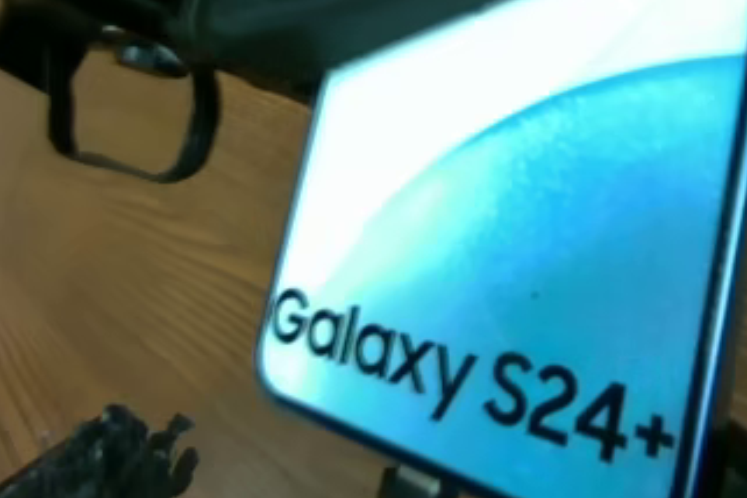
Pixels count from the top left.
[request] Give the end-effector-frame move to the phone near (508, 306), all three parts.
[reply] Right 10mm, up 15mm and forward 10mm
